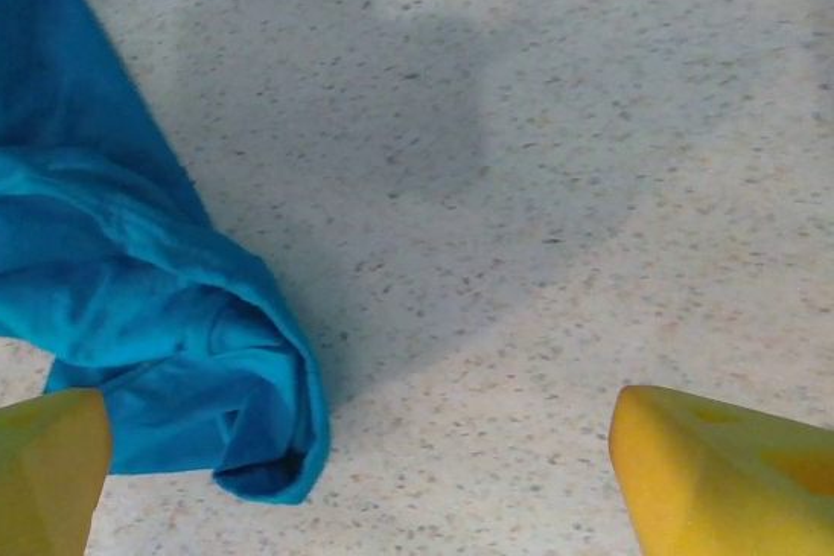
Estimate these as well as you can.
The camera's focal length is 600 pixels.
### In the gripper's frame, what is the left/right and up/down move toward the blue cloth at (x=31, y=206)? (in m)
left: 0.144 m, down: 0.048 m

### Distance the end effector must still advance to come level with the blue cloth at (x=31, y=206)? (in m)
0.165 m

